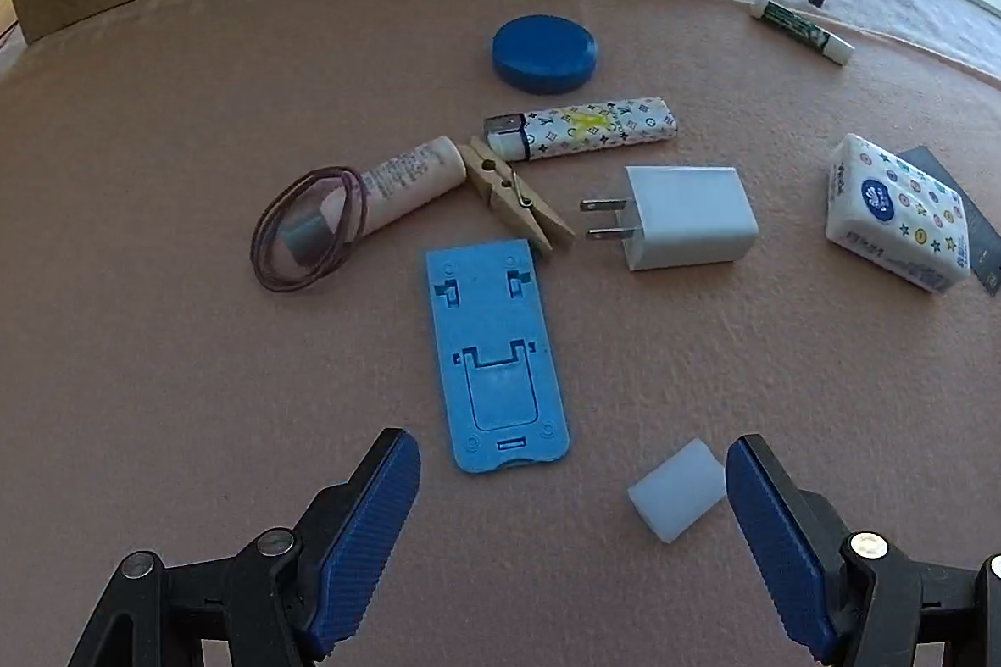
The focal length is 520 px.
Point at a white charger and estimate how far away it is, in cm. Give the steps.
Location: (681, 213)
Endpoints: (664, 166), (674, 266)
Size in pixels = √((674 − 664)² + (266 − 166)²) = 100 px
Actual size ≈ 3.8 cm
Depth = focal length × actual size / size in pixels = 520 × 3.8 / 100 = 19.8 cm
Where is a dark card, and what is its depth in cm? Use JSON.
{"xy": [992, 256], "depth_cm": 23.5}
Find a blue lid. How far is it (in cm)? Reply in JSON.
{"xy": [539, 52], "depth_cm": 22.3}
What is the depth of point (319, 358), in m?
0.163
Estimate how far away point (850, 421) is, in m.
0.181
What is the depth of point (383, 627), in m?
0.131
